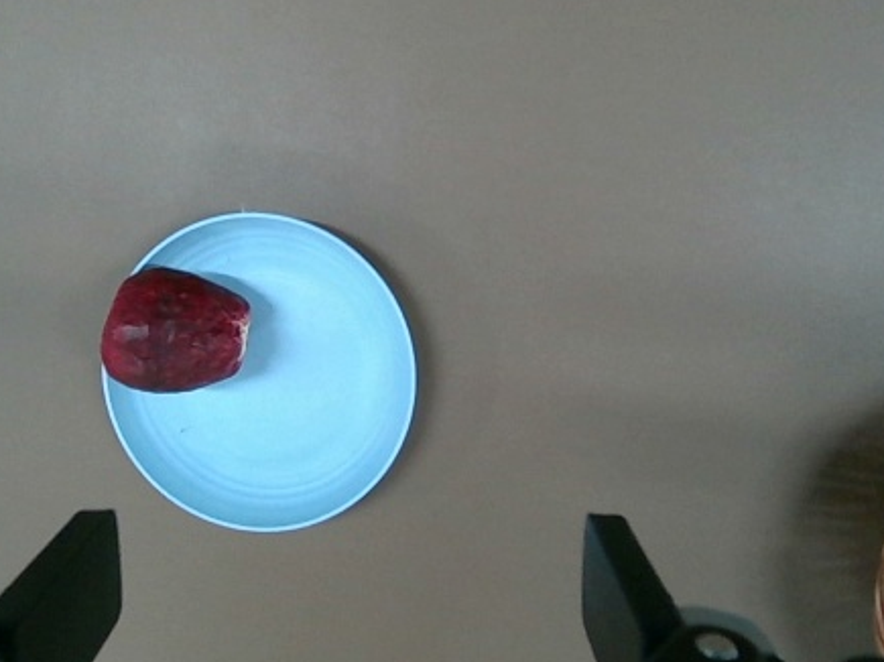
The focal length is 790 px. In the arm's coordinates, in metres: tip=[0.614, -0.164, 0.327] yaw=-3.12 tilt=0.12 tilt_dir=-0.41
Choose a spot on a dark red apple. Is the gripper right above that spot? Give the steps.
Dark red apple: at (175, 334)
Where the gripper would land: (442, 340)
Offset right in the picture ≈ -0.147 m
Offset up in the picture ≈ 0.014 m
Picture right, in the arm's axes = (cos(yaw), sin(yaw)) = (cos(-3.12), sin(-3.12)) = (-1.000, -0.022)
Picture up, in the arm's axes = (-sin(yaw), cos(yaw)) = (0.022, -1.000)
Move = offset right × picture right + offset up × picture up = -0.147 × (-1.000, -0.022) + 0.014 × (0.022, -1.000) = (0.147, -0.011) m
New position = tip + move = (0.614, -0.164) + (0.147, -0.011) = (0.761, -0.175) m
Length of the move = √(0.147² + (-0.011)²) = 0.147 m
Lined up (within 0.02 m)? 0.147 ≥ 0.02, so no
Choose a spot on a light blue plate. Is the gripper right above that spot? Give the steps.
Light blue plate: at (275, 447)
Where the gripper would land: (442, 340)
Offset right in the picture ≈ -0.107 m
Offset up in the picture ≈ -0.068 m
Picture right, in the arm's axes = (cos(yaw), sin(yaw)) = (cos(-3.12), sin(-3.12)) = (-1.000, -0.022)
Picture up, in the arm's axes = (-sin(yaw), cos(yaw)) = (0.022, -1.000)
Move = offset right × picture right + offset up × picture up = -0.107 × (-1.000, -0.022) + (-0.068) × (0.022, -1.000) = (0.106, 0.070) m
New position = tip + move = (0.614, -0.164) + (0.106, 0.070) = (0.720, -0.094) m
Length of the move = √(0.106² + 0.070²) = 0.127 m
Lined up (within 0.02 m)? 0.127 ≥ 0.02, so no
